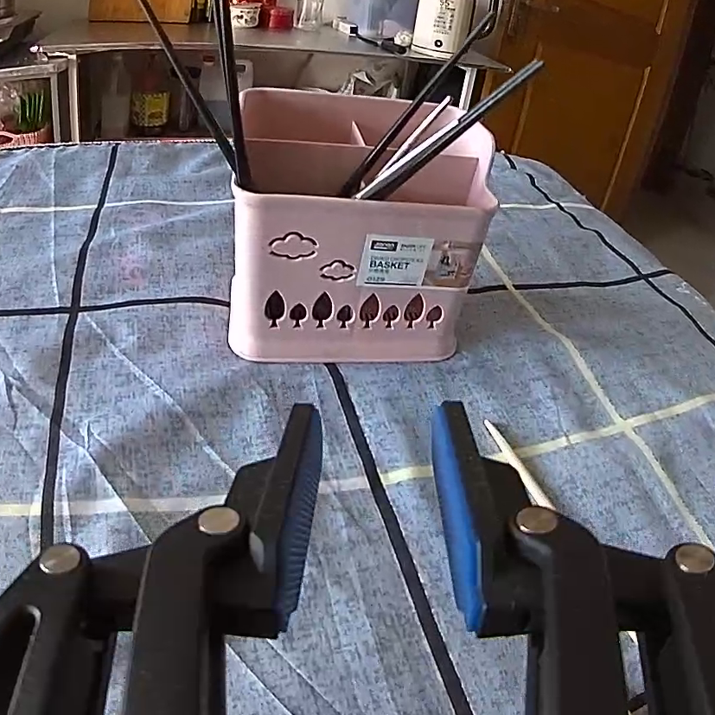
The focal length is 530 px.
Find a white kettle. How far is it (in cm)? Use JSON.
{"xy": [446, 12], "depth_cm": 121.1}
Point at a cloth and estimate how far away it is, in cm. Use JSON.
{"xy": [28, 360], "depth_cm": 27.1}
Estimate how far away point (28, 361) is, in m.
0.269
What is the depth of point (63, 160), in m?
0.492
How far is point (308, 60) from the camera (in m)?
1.603
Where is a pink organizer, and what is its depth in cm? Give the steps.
Pixel: (311, 251)
Endpoints: (235, 223), (486, 232)
Span in the image = √((486 - 235)² + (232 - 223)²) = 251 px
Actual span ≈ 13.8 cm
Depth = focal length × actual span / span in the image = 530 × 13.8 / 251 = 29.1 cm
